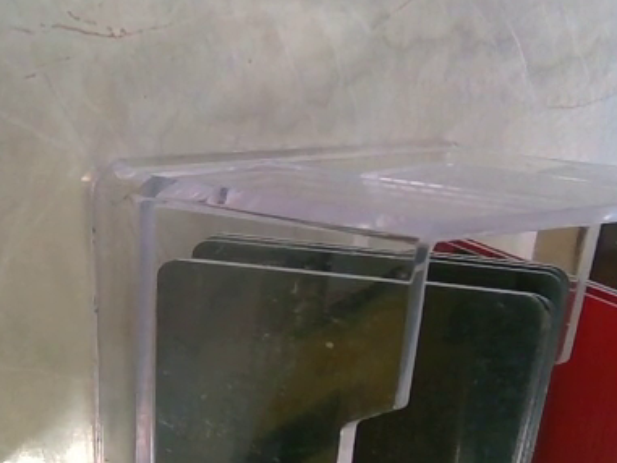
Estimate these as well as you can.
### Report the point-to-point distance between the spot at (x=342, y=59) and the spot at (x=114, y=162). Answer in centimeters. No need to be exact. Spell it out.
five centimetres

### From the spot at (x=397, y=2), how far is the spot at (x=431, y=410) in centimeters? No need to be exact. Spell it out.
eight centimetres

### Which object has the greater depth, the spot at (x=114, y=162) or the spot at (x=311, y=123)?
the spot at (x=311, y=123)

### I'd like the distance from the camera to the spot at (x=564, y=415). Answer in centimeters. No need to be exact. Spell it out.
ten centimetres

### depth of the spot at (x=397, y=2)
Answer in centimeters. No need to be exact. Spell it out.
thirteen centimetres

### How far back from the lens is the spot at (x=431, y=410) in centimeters? No need to be exact. Spell it out.
nine centimetres

### How much distance separates the camera from the spot at (x=342, y=59) in centimeters? No need to be exact. Spell it out.
thirteen centimetres

### Let me check the distance from the spot at (x=311, y=123) to the spot at (x=564, y=415). Answer in centimeters. No need to be exact. Spell it out.
seven centimetres

